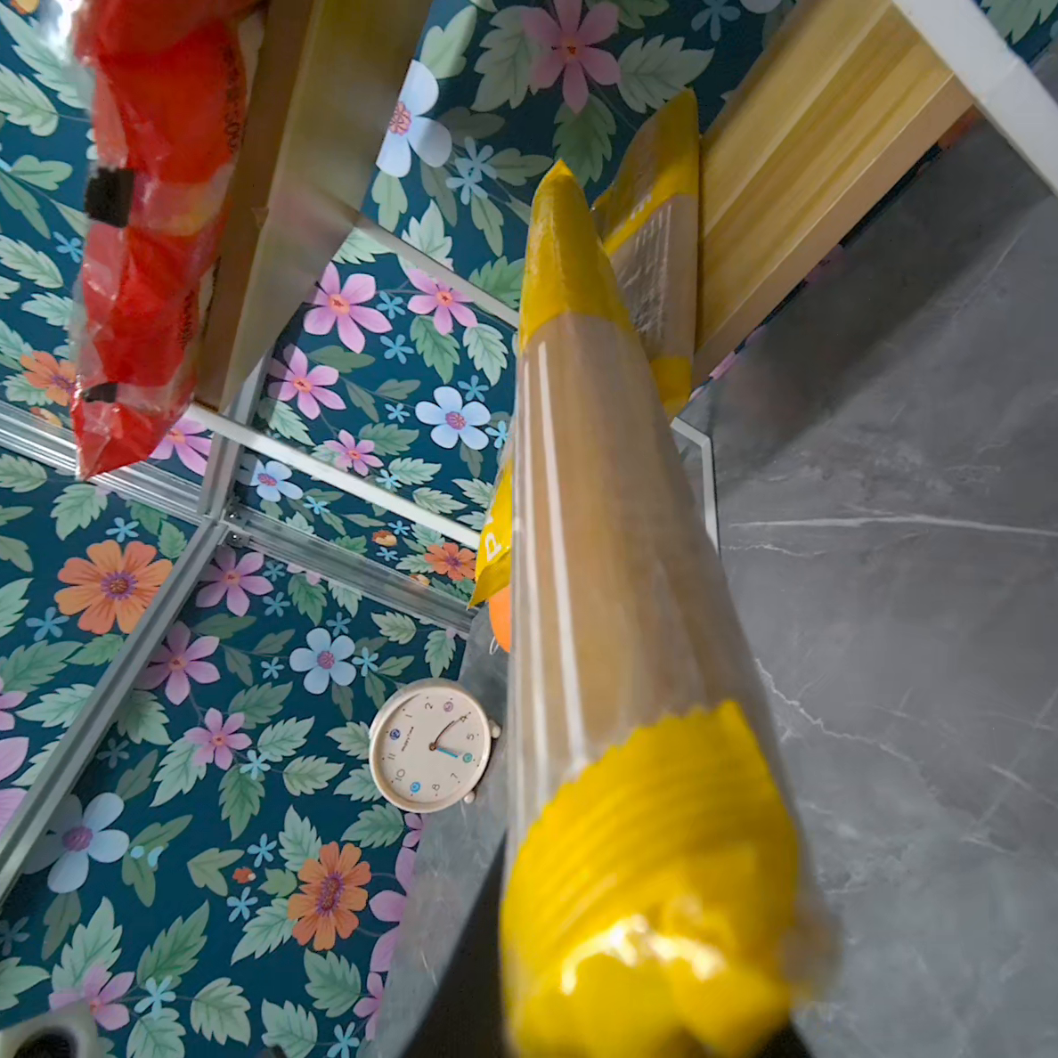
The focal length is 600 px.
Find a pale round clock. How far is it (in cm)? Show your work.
Pixel: (432, 729)
Edges: (372, 724), (484, 768)
Apparent size = √((484 − 372)² + (768 − 724)²) = 120 px
True size ≈ 12.9 cm
Depth = focal length × true size / apparent size = 600 × 12.9 / 120 = 64.5 cm
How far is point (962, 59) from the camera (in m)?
0.17
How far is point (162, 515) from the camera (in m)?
0.82
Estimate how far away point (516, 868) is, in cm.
6.6
